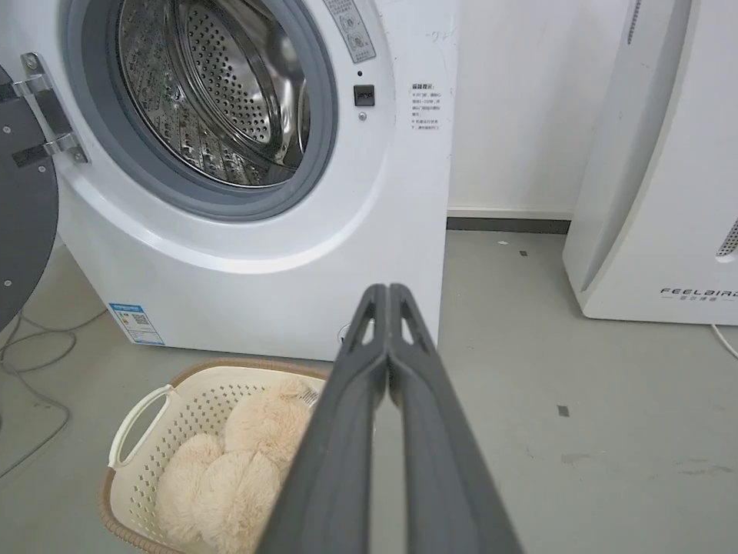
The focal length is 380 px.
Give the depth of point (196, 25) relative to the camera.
74.5 centimetres
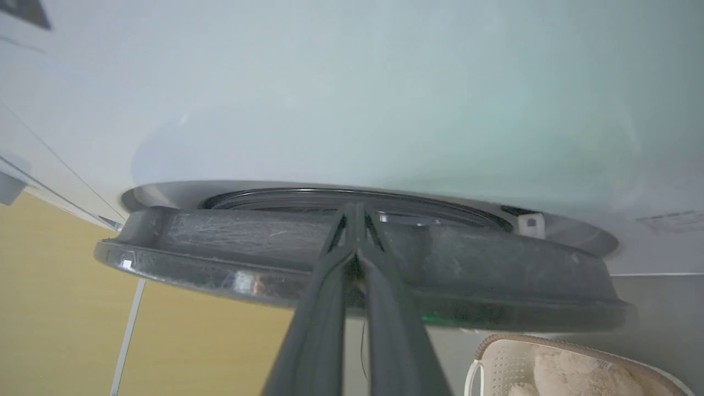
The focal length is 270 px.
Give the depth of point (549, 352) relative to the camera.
42.3 centimetres
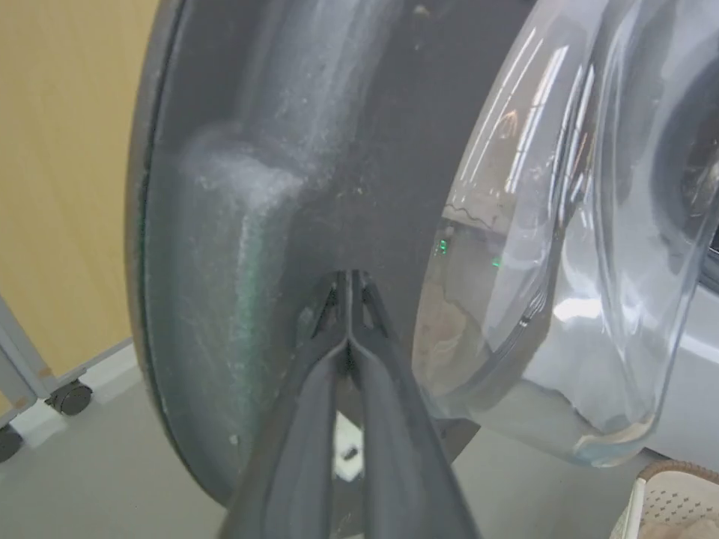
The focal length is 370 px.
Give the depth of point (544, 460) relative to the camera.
58.7 centimetres
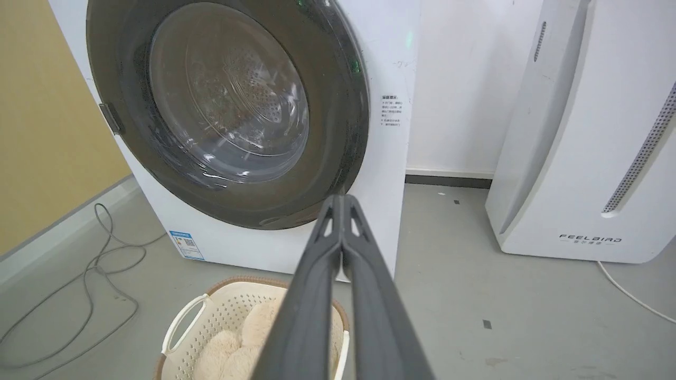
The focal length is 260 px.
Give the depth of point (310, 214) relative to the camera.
48.7 centimetres
